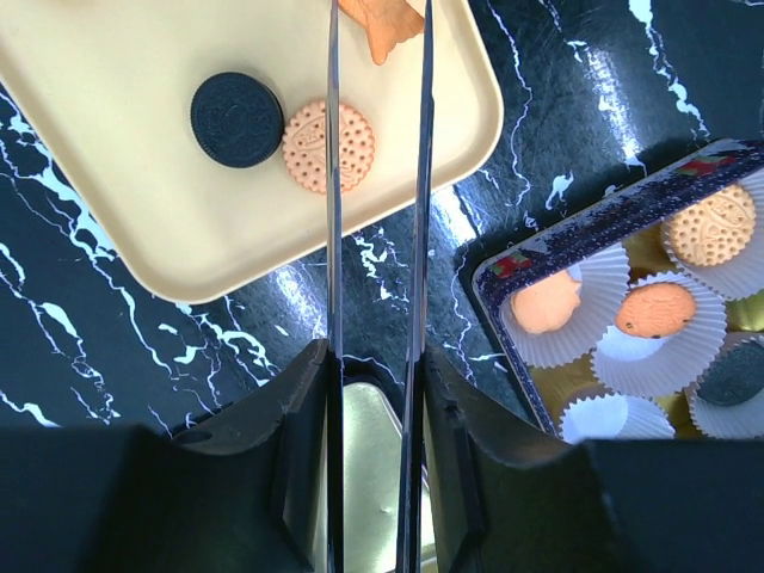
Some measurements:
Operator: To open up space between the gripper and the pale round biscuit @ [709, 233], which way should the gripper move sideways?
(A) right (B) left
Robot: B
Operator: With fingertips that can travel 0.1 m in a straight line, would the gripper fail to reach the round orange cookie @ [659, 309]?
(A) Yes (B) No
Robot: A
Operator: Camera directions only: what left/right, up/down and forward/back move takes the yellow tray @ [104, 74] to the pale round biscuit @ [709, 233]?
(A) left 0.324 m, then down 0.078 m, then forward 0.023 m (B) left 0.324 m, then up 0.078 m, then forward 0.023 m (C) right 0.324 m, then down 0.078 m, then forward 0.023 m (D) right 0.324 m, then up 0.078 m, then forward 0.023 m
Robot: C
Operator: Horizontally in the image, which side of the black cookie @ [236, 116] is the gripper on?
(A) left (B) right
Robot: B
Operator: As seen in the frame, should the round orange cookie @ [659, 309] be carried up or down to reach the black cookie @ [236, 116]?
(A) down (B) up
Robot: B
